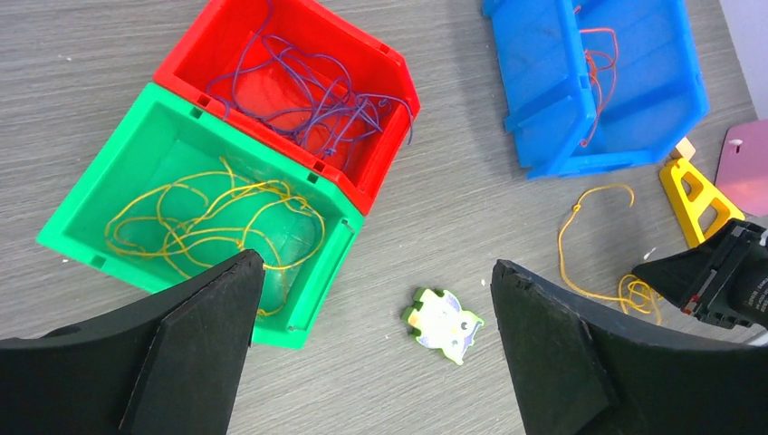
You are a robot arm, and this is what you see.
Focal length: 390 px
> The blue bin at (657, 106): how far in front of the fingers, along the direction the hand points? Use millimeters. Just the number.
266
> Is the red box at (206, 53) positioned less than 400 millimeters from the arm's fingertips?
Yes.
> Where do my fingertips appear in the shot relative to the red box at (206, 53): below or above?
Below.
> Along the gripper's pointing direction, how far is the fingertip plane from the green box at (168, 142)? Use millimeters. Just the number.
167
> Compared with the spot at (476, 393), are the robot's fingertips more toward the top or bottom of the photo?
Top.
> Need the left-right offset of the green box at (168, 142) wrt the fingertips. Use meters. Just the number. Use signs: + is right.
-0.170
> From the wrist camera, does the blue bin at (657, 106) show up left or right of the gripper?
right
